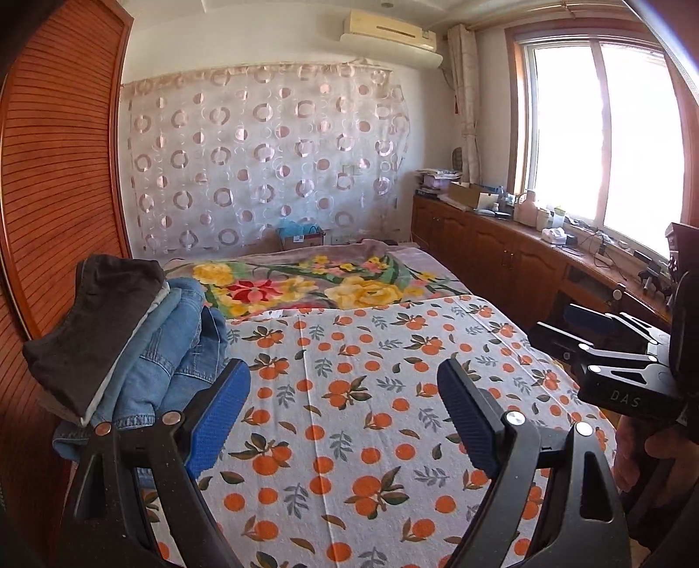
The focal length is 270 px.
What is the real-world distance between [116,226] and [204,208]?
993 millimetres

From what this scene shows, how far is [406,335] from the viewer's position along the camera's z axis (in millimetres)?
430

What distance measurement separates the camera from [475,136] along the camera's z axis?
1763 mm

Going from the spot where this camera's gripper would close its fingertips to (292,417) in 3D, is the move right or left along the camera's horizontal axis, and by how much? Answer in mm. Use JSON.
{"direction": "left", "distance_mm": 58}

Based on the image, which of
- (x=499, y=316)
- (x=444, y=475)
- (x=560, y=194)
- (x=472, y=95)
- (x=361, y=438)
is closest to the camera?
(x=444, y=475)

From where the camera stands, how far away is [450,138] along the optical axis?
2057 mm

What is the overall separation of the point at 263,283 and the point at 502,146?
2.006m

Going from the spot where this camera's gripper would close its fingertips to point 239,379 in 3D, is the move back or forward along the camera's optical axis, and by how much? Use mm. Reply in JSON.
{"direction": "back", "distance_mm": 28}

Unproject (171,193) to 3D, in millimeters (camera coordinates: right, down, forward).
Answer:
(-1271, -728, 1599)

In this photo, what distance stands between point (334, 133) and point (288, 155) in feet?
1.274

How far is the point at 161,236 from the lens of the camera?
5.609 feet

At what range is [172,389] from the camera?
242mm

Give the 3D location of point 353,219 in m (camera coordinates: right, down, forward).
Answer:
(0.082, -0.591, 2.138)

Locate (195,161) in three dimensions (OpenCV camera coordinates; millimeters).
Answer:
(-1062, -942, 1555)

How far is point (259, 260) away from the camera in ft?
4.325

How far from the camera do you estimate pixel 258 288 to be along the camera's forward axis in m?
1.082

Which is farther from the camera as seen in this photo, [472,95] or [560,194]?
[472,95]

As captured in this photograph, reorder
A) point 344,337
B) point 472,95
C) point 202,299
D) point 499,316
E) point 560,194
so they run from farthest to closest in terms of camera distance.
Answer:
point 472,95 > point 560,194 > point 499,316 > point 344,337 > point 202,299

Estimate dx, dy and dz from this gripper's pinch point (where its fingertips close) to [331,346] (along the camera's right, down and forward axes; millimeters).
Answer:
(-17, 47, 269)

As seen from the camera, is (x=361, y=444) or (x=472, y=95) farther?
(x=472, y=95)

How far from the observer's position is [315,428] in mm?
270

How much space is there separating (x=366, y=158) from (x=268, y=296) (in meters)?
1.481

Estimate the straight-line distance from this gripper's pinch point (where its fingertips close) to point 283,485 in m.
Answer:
0.180

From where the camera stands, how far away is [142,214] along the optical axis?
5.172ft

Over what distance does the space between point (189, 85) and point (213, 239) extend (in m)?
1.244

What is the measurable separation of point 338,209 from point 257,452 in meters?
2.007
